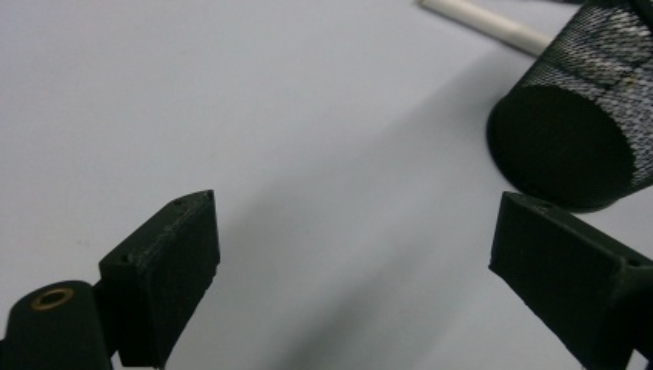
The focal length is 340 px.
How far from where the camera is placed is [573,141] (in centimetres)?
17.4

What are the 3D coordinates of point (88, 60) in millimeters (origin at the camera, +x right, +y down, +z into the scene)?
(-153, -80, 213)

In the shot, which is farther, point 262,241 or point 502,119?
point 502,119

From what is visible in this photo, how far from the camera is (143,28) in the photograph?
226 millimetres

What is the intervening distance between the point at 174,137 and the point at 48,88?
0.089 metres

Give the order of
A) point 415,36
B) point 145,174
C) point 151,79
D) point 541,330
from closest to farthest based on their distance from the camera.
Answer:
1. point 541,330
2. point 145,174
3. point 151,79
4. point 415,36

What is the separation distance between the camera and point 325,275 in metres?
0.166

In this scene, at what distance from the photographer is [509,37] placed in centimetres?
22.5

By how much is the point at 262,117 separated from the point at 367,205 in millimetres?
82

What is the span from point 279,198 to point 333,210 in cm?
3.0

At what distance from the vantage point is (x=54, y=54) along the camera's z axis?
0.214m

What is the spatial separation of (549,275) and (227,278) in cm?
13.5

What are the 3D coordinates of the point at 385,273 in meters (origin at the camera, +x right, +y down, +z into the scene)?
(0.030, 0.044, 0.167)

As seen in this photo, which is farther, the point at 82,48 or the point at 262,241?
the point at 82,48

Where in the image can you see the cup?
(578,116)

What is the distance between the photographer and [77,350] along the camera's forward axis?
4.7cm

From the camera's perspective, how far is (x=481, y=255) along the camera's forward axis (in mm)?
173

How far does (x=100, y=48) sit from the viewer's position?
8.57 inches
